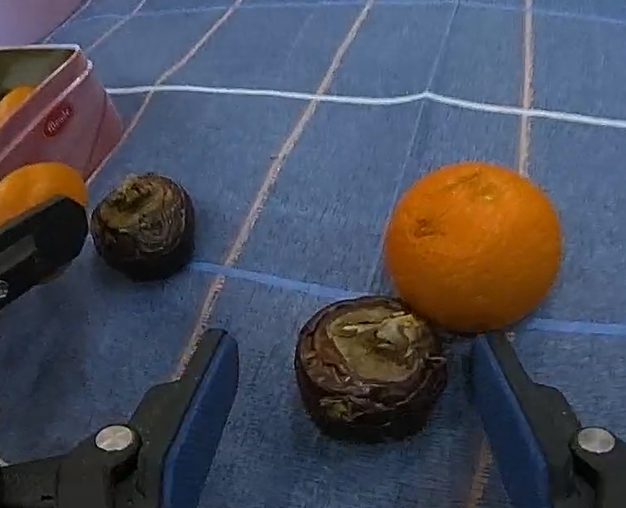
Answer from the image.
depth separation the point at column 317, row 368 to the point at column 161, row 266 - 45 mm
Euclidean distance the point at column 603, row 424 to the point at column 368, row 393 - 61 mm
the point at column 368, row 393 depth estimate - 108 mm
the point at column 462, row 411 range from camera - 119 mm
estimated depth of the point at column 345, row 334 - 116 mm
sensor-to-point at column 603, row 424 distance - 106 mm
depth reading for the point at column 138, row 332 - 153 mm
